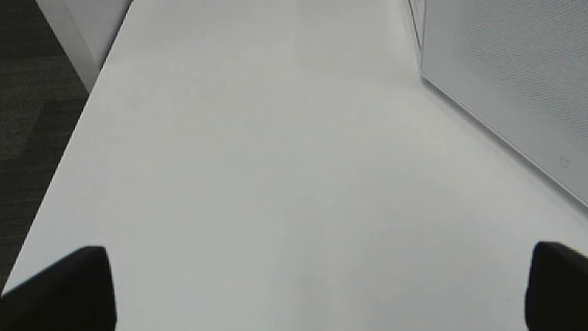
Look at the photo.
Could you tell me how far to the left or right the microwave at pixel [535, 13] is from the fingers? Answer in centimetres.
Close to 15.4 cm right.
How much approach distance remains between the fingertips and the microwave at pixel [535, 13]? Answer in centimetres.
The microwave at pixel [535, 13]: 27.0 cm.
